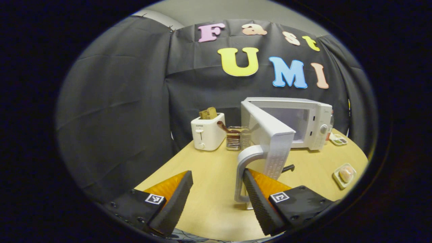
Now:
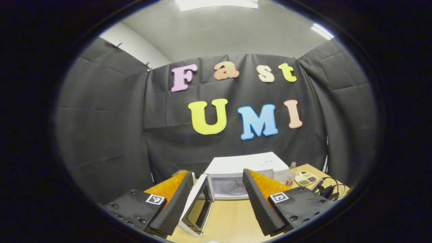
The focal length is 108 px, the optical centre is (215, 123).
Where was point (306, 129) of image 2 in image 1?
[332, 94]
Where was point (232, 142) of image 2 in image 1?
[262, 87]
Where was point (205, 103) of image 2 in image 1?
[235, 49]
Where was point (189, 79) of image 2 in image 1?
[217, 33]
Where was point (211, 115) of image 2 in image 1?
[242, 60]
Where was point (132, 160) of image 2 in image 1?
[149, 106]
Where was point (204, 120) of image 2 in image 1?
[234, 63]
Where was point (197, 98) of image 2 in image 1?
[227, 46]
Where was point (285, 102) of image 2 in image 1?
[312, 63]
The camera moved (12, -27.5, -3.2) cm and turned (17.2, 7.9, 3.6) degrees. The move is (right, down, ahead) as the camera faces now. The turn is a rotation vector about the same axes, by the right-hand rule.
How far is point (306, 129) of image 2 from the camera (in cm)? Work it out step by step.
Same point in image 1: (332, 94)
Lens distortion: too large to triangulate
Depth by eye ≈ 83.3 cm
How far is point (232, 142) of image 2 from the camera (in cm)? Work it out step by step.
Same point in image 1: (262, 87)
Lens distortion: too large to triangulate
Depth by eye ≈ 91.0 cm
